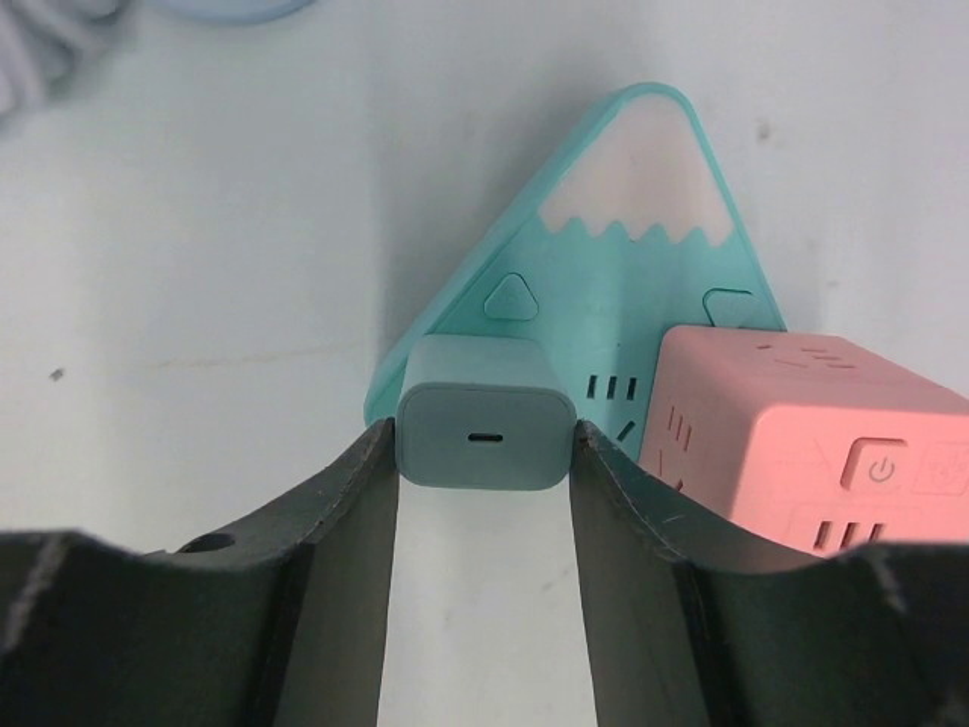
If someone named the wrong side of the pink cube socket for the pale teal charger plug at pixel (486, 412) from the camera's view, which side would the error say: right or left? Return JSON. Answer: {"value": "right"}
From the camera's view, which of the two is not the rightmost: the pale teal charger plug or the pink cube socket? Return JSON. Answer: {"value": "the pale teal charger plug"}
